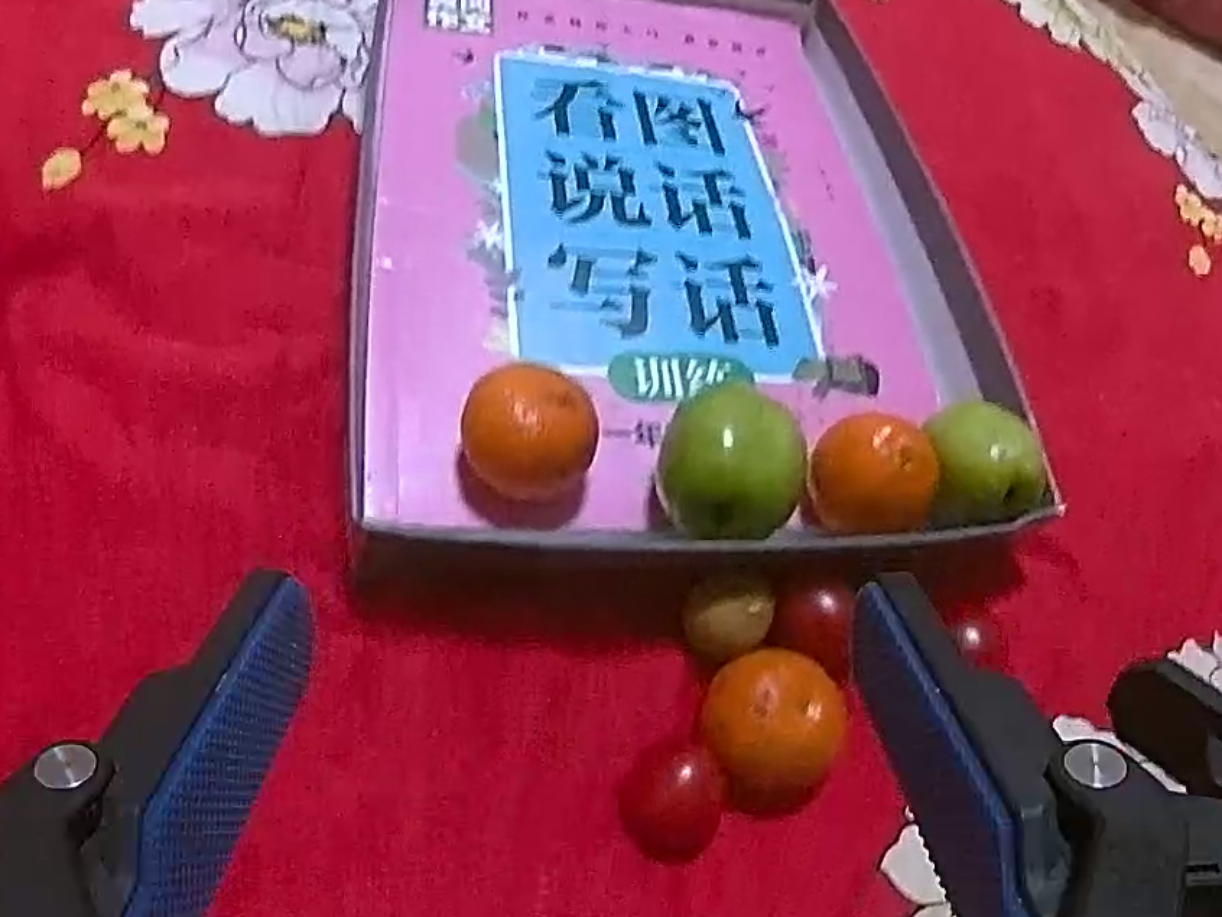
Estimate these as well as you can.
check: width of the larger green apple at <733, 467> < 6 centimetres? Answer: Yes
